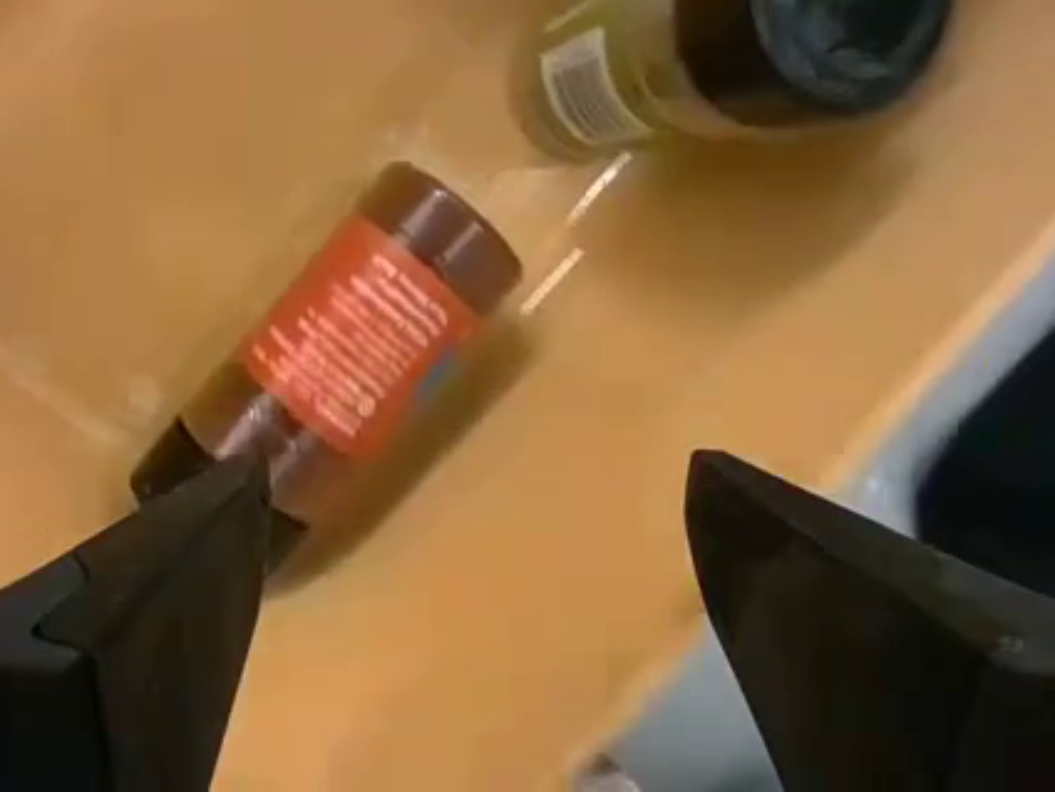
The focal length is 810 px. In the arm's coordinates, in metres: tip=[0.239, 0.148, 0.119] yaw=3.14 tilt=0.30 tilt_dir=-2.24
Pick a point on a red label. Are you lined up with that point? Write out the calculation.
Red label: pixel (371, 319)
Spot straight below the gripper: (395, 396)
Gap right in the picture ~ -0.005 m
Gap up in the picture ~ 0.018 m
Picture right, in the arm's axes = (cos(yaw), sin(yaw)) = (cos(3.14), sin(3.14)) = (-1.000, 0.002)
Picture up, in the arm's axes = (-sin(yaw), cos(yaw)) = (-0.002, -1.000)
Move = gap right * picture right + gap up * picture up = -0.005 * (-1.000, 0.002) + 0.018 * (-0.002, -1.000) = (0.005, -0.018) m
New position = tip + move = (0.239, 0.148) + (0.005, -0.018) = (0.244, 0.130) m
Length of the move = sqrt(0.005**2 + (-0.018)**2) = 0.019 m
Lined up (within 0.02 m)? 0.019 < 0.02, so yes
